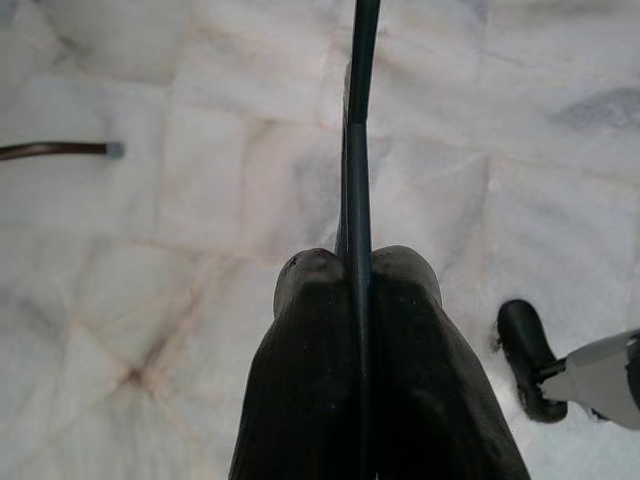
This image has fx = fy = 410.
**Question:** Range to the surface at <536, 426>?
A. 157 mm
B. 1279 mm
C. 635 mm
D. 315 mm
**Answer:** C.

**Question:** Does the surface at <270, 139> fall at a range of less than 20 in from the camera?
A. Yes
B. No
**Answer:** B.

